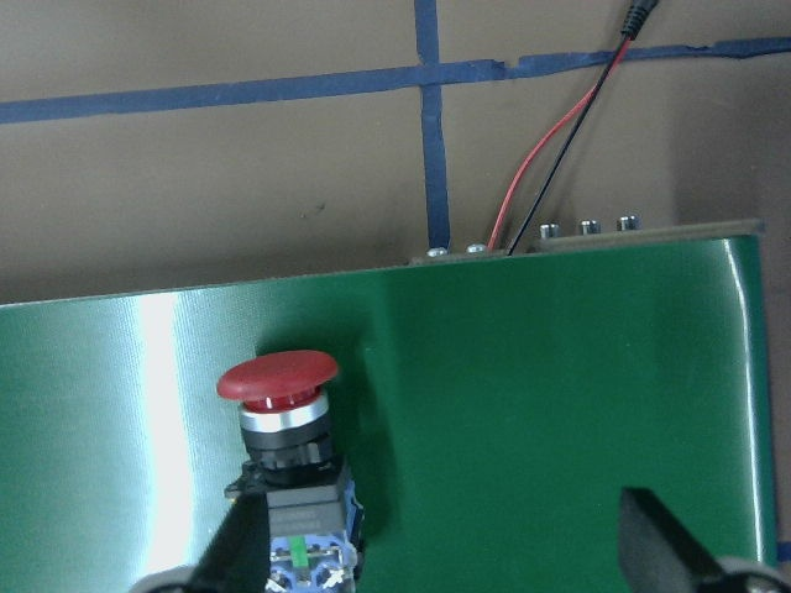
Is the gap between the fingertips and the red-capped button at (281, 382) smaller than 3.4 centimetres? No.
